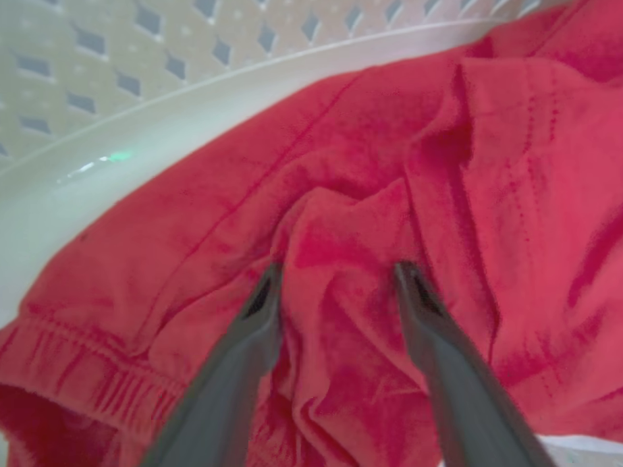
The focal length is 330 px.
The scene depth at the spot at (29, 258) is 4.5 in.
The picture puts the spot at (183, 117) at a depth of 4.4 in.
The spot at (68, 225) sits 4.4 in from the camera.
Judging by eye, the spot at (163, 147) is 4.4 in from the camera.
From the viewpoint of this photo, the spot at (354, 48) is 4.3 in away.
In this image, the depth of the spot at (106, 142) is roughly 4.2 in.
The depth of the spot at (412, 40) is 4.4 in.
The real-world distance between the spot at (183, 117) and the spot at (106, 142) is approximately 1.0 in.
